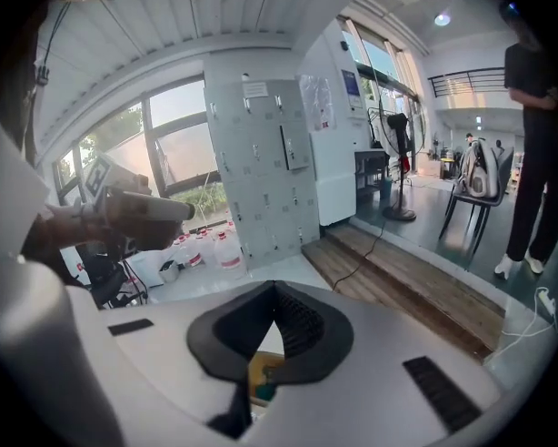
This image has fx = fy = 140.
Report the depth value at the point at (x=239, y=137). 103.3 cm
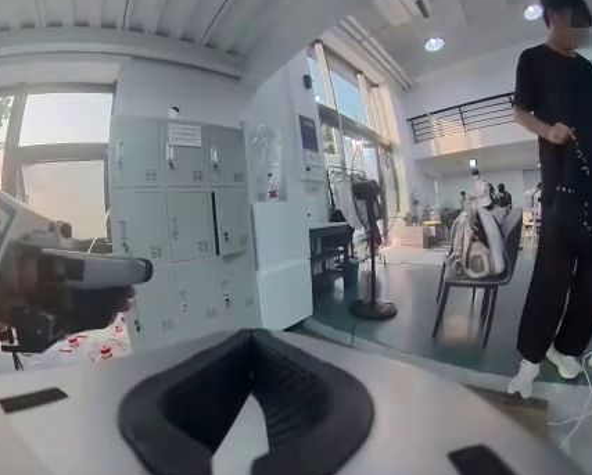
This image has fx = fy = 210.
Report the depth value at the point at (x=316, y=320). 177.6 cm
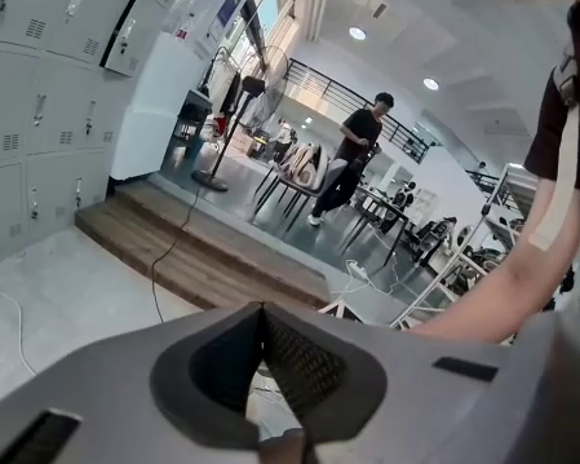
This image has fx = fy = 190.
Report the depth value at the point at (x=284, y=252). 164.5 cm
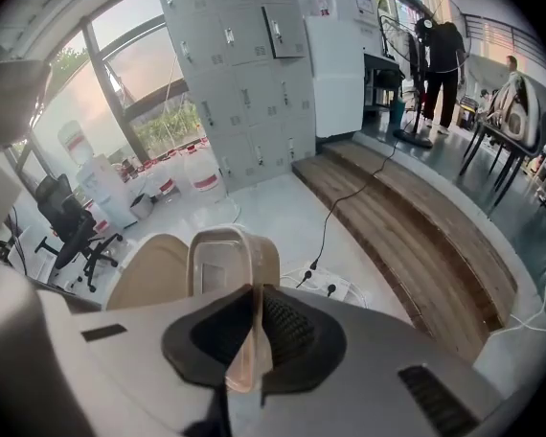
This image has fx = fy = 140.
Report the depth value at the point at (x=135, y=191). 125.8 cm
